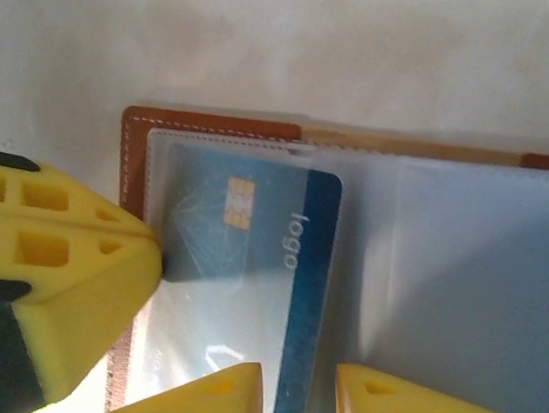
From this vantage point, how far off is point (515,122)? Approx. 78mm
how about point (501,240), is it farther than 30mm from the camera Yes
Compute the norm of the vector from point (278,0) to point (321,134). Approx. 31mm
